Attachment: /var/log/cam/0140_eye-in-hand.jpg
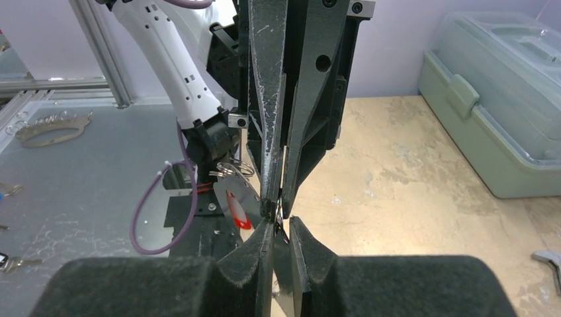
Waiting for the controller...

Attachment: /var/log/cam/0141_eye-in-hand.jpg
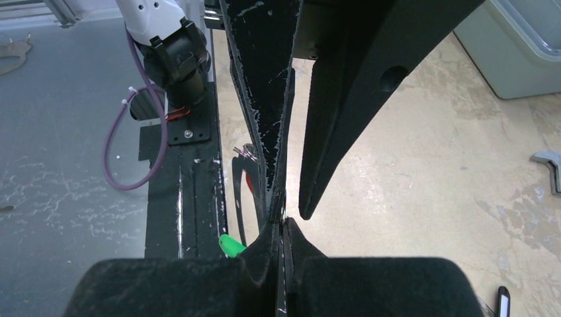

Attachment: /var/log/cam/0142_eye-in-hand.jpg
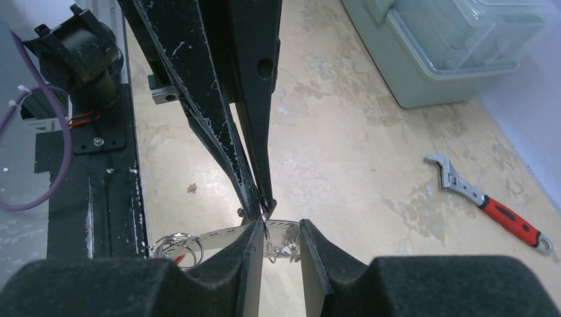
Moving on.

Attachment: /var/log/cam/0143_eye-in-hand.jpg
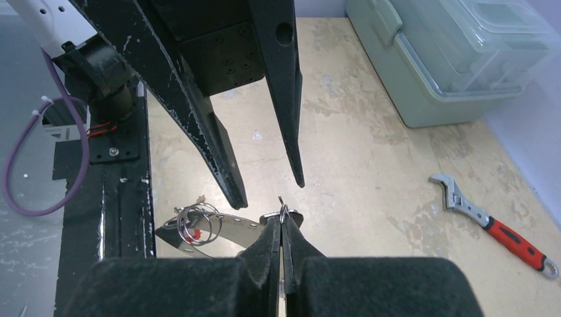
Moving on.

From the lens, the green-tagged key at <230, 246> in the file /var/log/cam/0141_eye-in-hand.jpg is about 27.8 cm away.
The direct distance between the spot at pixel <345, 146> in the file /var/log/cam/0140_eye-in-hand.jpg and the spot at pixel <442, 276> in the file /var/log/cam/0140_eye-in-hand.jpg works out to 62.9 cm.
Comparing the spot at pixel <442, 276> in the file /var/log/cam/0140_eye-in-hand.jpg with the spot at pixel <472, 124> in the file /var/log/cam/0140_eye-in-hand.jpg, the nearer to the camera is the spot at pixel <442, 276> in the file /var/log/cam/0140_eye-in-hand.jpg.
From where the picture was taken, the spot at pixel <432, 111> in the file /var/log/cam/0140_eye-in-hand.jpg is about 74.4 cm away.
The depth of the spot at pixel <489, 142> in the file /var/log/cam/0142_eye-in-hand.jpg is 58.7 cm.
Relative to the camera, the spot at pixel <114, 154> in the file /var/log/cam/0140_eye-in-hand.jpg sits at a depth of 61.1 cm.
